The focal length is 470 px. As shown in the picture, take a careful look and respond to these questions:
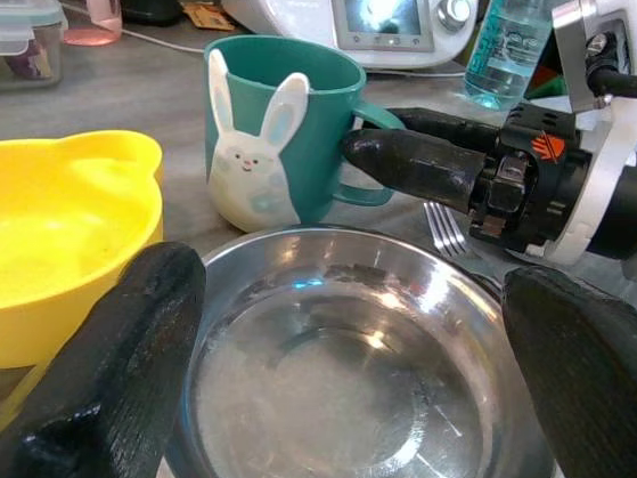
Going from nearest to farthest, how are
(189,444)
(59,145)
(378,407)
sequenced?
(189,444) < (378,407) < (59,145)

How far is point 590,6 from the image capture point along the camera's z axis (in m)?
0.16

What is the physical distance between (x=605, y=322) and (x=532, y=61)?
0.48 m

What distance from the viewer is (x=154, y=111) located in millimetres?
368

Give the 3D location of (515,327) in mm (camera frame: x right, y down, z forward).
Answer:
(41, 18, 94)

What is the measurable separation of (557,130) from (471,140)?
0.04 metres

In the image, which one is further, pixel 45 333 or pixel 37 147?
pixel 37 147

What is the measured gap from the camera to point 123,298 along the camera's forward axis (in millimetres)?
72

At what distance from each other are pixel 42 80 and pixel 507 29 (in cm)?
42.7

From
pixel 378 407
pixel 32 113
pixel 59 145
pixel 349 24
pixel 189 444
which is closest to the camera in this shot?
pixel 189 444

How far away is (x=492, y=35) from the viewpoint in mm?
477

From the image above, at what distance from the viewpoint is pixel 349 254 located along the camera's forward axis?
22.5cm

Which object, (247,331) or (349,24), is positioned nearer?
(247,331)

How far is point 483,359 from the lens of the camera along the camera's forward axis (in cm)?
20.1

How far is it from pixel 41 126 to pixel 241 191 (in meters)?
0.19

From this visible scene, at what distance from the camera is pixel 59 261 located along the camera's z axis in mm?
212

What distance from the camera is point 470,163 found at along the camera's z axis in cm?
19.3

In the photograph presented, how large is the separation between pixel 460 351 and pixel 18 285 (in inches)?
7.70

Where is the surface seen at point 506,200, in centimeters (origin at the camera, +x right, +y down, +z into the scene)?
(7.6, -1.6, 18.6)

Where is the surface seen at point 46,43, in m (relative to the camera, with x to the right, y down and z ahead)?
(-0.207, -0.148, 0.354)

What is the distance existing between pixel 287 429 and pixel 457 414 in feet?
0.23

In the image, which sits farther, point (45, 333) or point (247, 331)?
point (247, 331)

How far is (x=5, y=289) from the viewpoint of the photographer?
0.20m
